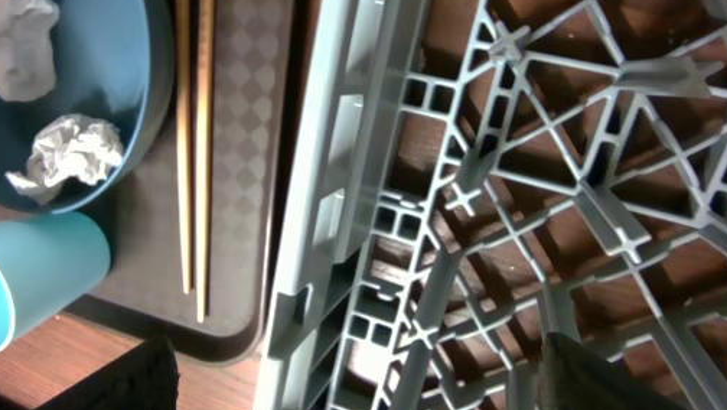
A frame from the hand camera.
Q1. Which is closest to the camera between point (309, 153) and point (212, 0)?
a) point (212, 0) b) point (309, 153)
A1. b

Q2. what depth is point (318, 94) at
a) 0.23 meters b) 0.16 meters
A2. b

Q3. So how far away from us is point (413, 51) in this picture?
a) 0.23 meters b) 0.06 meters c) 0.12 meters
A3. a

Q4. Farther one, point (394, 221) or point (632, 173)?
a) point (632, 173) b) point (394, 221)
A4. b

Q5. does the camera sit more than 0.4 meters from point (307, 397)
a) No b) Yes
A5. a

